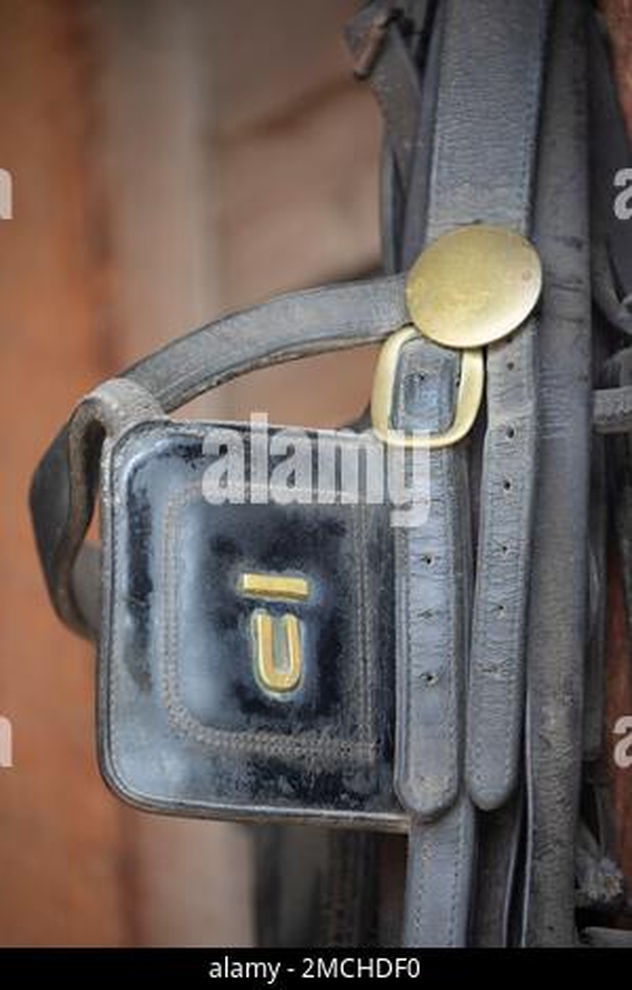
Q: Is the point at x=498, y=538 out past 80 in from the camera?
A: No.
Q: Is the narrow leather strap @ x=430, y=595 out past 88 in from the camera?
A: No.
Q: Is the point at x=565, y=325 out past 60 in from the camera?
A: No.
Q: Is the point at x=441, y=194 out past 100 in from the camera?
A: No.
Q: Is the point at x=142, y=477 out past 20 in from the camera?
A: Yes.
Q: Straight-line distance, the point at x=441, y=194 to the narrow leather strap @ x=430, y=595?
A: 0.162 m.
